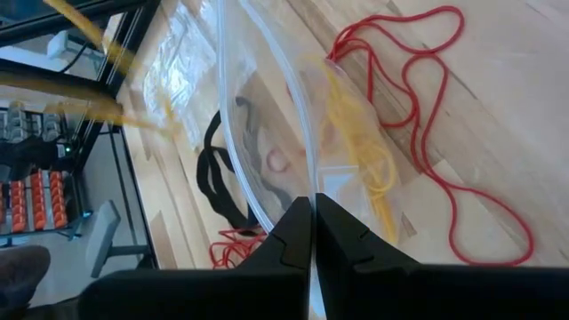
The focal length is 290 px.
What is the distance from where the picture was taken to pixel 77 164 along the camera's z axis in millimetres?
711

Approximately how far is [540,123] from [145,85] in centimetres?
52.7

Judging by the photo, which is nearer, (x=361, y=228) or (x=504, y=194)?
(x=361, y=228)

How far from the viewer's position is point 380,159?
0.709 ft

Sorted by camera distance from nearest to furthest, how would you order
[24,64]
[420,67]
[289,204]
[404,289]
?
[404,289]
[420,67]
[289,204]
[24,64]

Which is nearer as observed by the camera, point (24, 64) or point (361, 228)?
point (361, 228)

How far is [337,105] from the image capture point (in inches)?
9.25

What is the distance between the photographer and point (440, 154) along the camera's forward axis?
0.628ft

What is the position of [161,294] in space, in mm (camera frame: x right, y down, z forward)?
(-14, 16, 34)

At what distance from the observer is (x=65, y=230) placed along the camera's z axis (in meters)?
3.10

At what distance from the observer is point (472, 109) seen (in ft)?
0.59

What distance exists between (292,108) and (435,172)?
0.449ft

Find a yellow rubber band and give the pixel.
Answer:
(98,112)

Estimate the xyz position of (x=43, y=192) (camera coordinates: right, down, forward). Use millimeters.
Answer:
(-2583, 350, 3091)

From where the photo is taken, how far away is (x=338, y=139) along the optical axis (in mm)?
234

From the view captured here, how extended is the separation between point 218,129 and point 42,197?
3705mm

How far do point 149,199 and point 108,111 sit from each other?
252mm

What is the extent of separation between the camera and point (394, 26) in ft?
0.71
